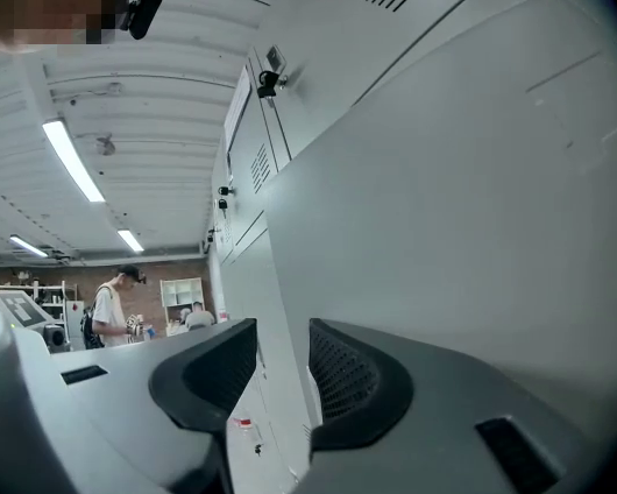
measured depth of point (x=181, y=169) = 174.4cm.
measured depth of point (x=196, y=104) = 107.8cm.
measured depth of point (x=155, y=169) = 154.8cm.
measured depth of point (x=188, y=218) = 292.5cm.
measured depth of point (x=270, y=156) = 23.1cm.
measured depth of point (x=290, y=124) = 18.3cm.
